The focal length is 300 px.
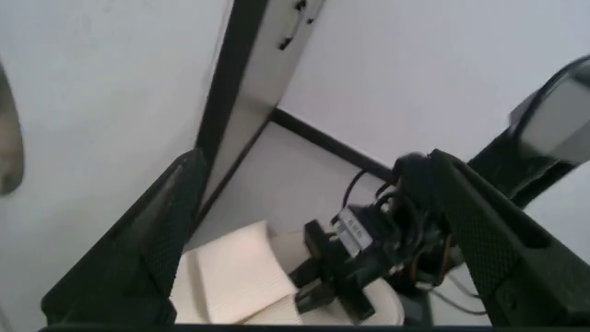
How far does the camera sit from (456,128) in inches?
41.11

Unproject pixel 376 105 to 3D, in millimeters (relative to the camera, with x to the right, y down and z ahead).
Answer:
(309, -233, 1077)

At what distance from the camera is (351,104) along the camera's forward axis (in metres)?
1.03

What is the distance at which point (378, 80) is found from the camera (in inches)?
43.52

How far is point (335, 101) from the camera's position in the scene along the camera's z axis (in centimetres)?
102.6

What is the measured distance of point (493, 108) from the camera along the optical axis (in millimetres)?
996

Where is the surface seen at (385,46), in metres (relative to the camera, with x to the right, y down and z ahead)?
(0.346, -0.452, 1.083)

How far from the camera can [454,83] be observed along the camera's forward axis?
104.1 centimetres

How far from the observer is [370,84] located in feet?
3.57

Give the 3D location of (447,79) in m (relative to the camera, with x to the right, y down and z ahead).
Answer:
(0.558, -0.321, 1.051)

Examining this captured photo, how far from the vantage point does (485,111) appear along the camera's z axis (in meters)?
1.01

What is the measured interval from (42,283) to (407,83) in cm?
116.9

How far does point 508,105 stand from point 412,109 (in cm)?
30.8

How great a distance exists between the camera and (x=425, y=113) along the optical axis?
108.3 centimetres
